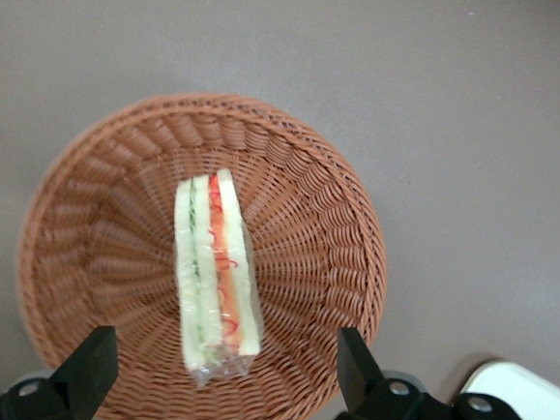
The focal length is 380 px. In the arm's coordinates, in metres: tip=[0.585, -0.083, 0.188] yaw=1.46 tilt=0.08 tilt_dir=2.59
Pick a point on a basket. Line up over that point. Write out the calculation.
Basket: at (333, 218)
Spot straight below the gripper: (234, 275)
Error right in the image ≈ 0.083 m
Error up in the image ≈ 0.033 m
Image right, in the arm's axes = (cos(yaw), sin(yaw)) = (cos(1.46), sin(1.46)) = (0.111, 0.994)
Image up, in the arm's axes = (-sin(yaw), cos(yaw)) = (-0.994, 0.111)
Move = error right * image right + error up * image up = 0.083 * (0.111, 0.994) + 0.033 * (-0.994, 0.111) = (-0.024, 0.086) m
Target = tip + move = (0.585, -0.083) + (-0.024, 0.086) = (0.561, 0.003) m
Distance to move = sqrt((-0.024)^2 + 0.086^2) = 0.089 m
Lined up already (within 0.02 m)? 0.089 >= 0.02, so no
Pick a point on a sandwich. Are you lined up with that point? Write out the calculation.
Sandwich: at (216, 266)
Spot straight below the gripper: (234, 275)
Error right in the image ≈ -0.013 m
Error up in the image ≈ 0.007 m
Image right, in the arm's axes = (cos(yaw), sin(yaw)) = (cos(1.46), sin(1.46)) = (0.111, 0.994)
Image up, in the arm's axes = (-sin(yaw), cos(yaw)) = (-0.994, 0.111)
Move = error right * image right + error up * image up = -0.013 * (0.111, 0.994) + 0.007 * (-0.994, 0.111) = (-0.008, -0.012) m
Target = tip + move = (0.585, -0.083) + (-0.008, -0.012) = (0.577, -0.095) m
Distance to move = sqrt((-0.008)^2 + (-0.012)^2) = 0.014 m
Lined up (within 0.02 m)? 0.014 < 0.02, so yes
